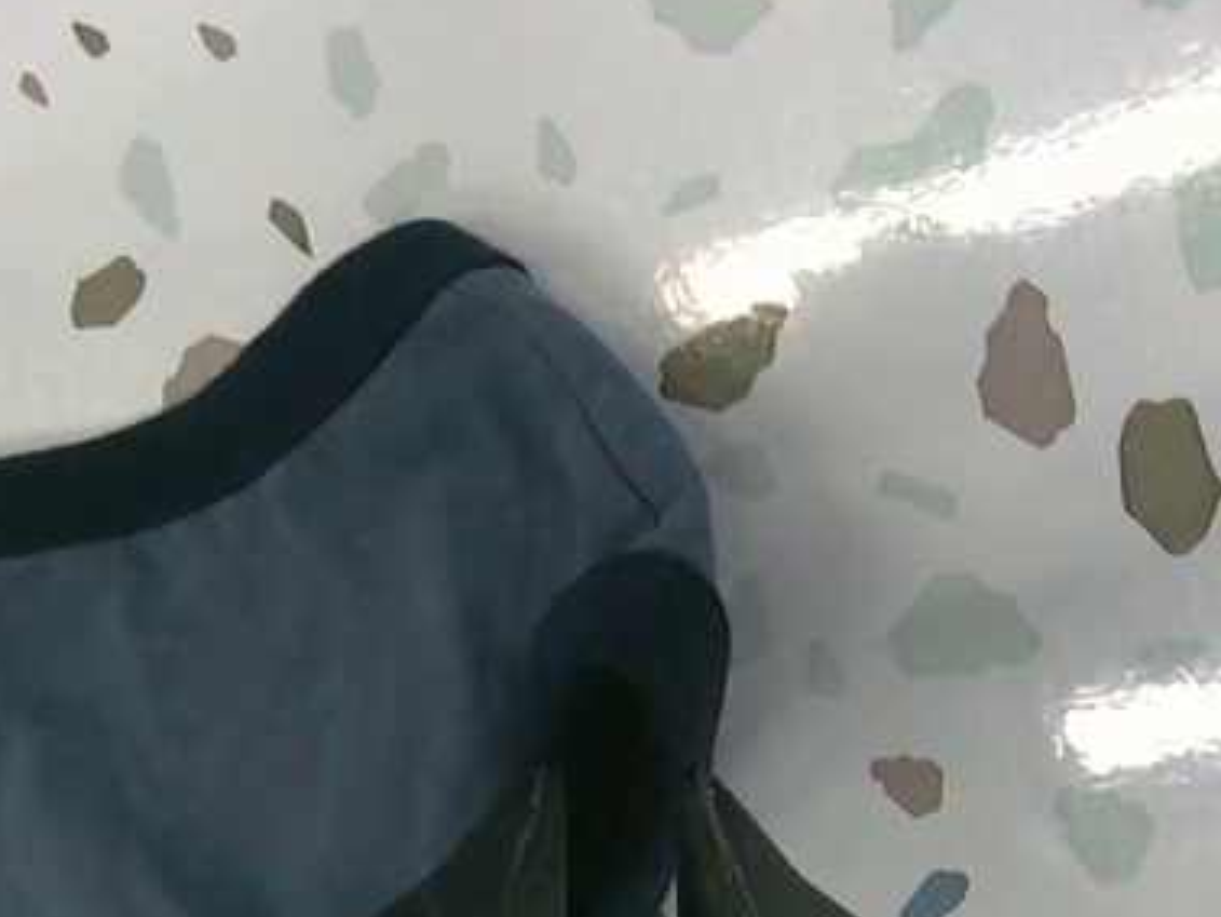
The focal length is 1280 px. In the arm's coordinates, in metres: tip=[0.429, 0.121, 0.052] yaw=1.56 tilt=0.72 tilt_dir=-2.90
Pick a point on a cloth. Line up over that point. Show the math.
Cloth: at (95, 727)
Spot straight below the gripper: (651, 759)
Offset right in the image ≈ -0.094 m
Offset up in the image ≈ -0.004 m
Image right, in the arm's axes = (cos(yaw), sin(yaw)) = (cos(1.56), sin(1.56)) = (0.011, 1.000)
Image up, in the arm's axes = (-sin(yaw), cos(yaw)) = (-1.000, 0.011)
Move = offset right * image right + offset up * image up = -0.094 * (0.011, 1.000) + (-0.004) * (-1.000, 0.011) = (0.003, -0.094) m
Goal = tip + move = (0.429, 0.121) + (0.003, -0.094) = (0.432, 0.027) m
Length of the move = sqrt(0.003^2 + (-0.094)^2) = 0.094 m
Lined up before the move (within 0.02 m)? 0.094 >= 0.02, so no
